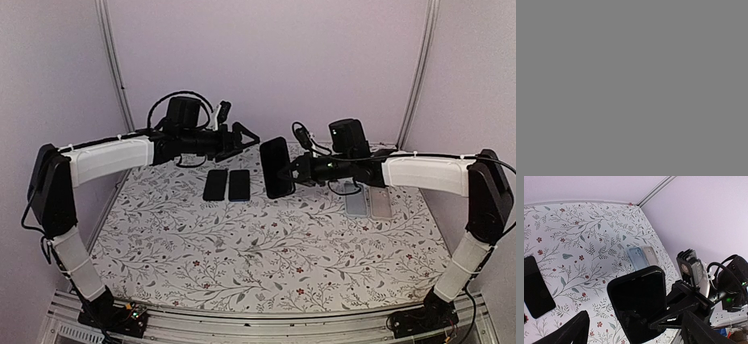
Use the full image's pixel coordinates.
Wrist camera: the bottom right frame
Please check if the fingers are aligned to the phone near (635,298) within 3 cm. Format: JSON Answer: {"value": true}
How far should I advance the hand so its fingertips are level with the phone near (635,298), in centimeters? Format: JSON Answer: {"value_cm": 4.3}
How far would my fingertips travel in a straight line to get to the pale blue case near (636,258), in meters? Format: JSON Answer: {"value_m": 0.397}
